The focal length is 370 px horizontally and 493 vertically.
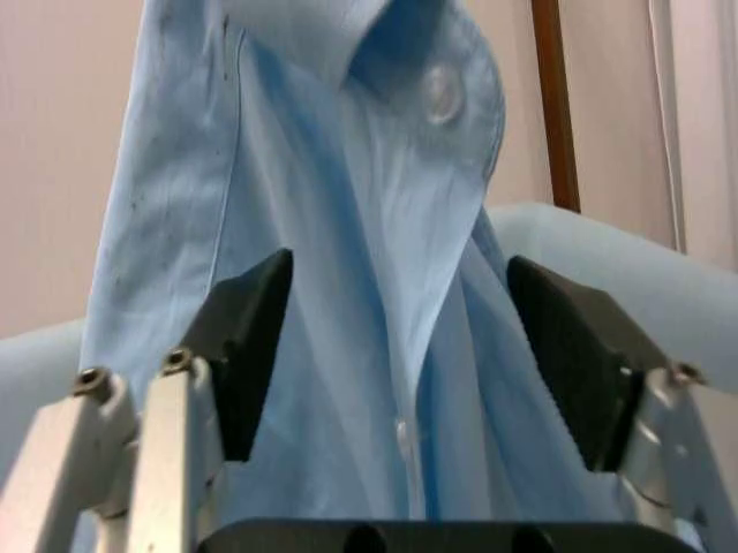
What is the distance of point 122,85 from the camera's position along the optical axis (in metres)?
0.583

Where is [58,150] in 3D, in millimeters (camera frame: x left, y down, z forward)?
(459, -143, 551)

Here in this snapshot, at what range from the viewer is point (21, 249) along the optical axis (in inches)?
21.09

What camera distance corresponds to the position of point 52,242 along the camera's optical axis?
54.9 cm

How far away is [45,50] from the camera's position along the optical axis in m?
0.545

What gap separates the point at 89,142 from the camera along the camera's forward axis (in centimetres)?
56.5

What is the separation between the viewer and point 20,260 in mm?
535

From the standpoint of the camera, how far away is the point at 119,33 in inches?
22.68

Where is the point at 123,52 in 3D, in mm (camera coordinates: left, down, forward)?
(379, -265, 579)

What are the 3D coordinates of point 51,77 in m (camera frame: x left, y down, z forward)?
(0.466, -0.223, 0.548)

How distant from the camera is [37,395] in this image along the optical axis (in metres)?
0.448

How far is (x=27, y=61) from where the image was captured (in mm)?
538
